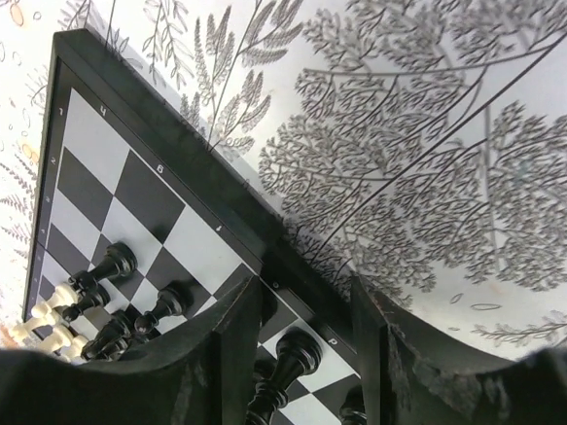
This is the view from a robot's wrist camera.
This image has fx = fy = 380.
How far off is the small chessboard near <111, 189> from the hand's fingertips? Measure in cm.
approx. 9.7 cm
